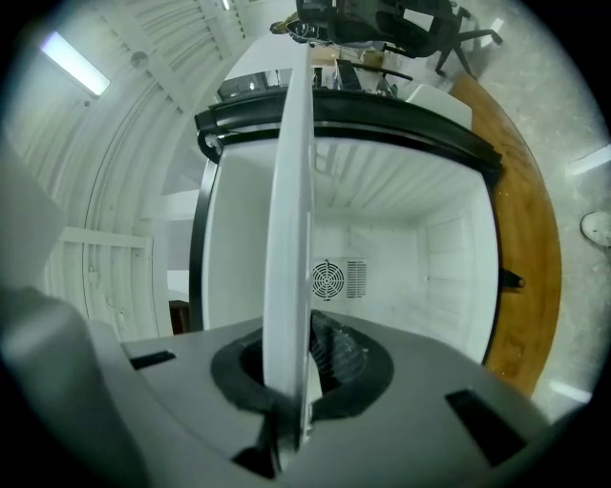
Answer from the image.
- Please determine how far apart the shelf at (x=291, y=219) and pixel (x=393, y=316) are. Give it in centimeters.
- ~42.6 cm
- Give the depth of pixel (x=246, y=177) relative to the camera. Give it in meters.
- ~0.201 m
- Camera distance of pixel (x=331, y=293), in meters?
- ~0.348 m
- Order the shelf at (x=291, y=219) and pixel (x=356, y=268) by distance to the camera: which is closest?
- the shelf at (x=291, y=219)
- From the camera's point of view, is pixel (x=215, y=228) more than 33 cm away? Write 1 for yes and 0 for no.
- 0
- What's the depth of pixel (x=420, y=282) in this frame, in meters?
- ~0.338 m
